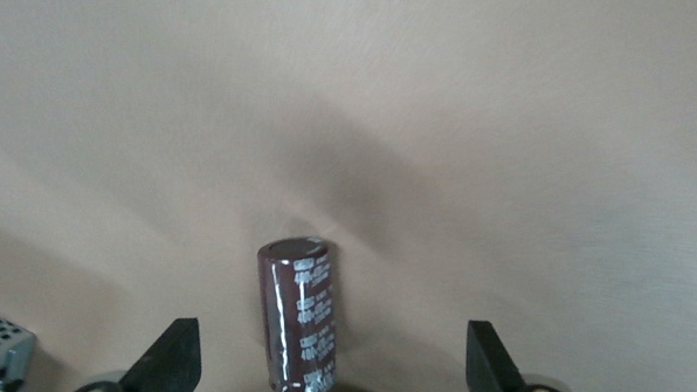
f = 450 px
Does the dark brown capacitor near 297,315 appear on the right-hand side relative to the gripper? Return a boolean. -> false
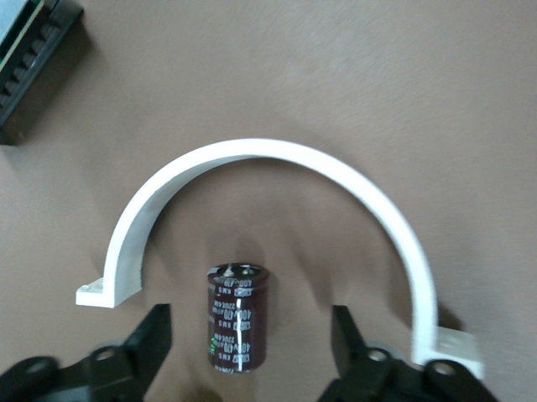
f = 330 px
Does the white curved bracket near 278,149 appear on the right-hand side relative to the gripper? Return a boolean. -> true
